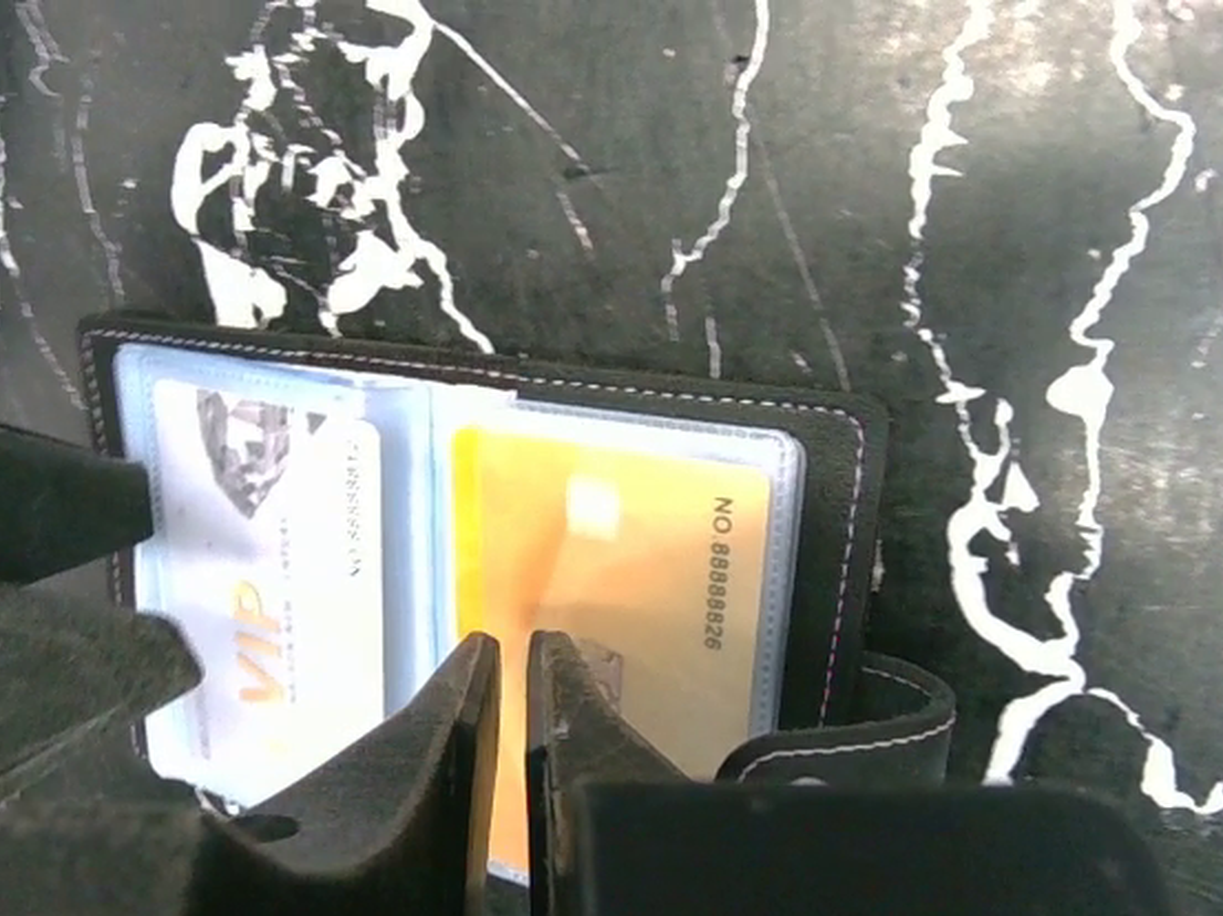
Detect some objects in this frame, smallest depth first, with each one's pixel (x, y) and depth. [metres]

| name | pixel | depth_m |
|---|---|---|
| black leather card holder | [843, 436] | 0.134 |
| yellow card | [653, 563] | 0.151 |
| white VIP card | [401, 410] | 0.162 |
| white VIP card | [266, 547] | 0.183 |

